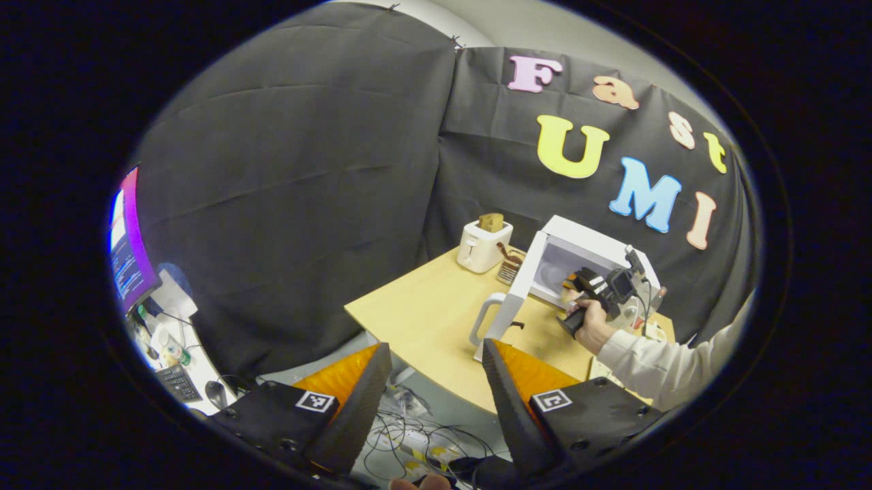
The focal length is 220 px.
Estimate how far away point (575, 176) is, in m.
0.826
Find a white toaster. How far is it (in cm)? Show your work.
Location: (483, 245)
Edges: (460, 239), (499, 250)
Apparent span = √((499 − 460)² + (250 − 239)²) = 41 px
Actual span ≈ 15.2 cm
Depth = focal length × actual span / apparent span = 220 × 15.2 / 41 = 81.6 cm
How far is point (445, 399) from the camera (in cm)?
92.4
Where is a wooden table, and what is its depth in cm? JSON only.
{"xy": [422, 313], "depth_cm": 59.3}
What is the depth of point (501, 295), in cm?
37.8
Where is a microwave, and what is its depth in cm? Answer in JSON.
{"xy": [579, 255], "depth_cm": 54.2}
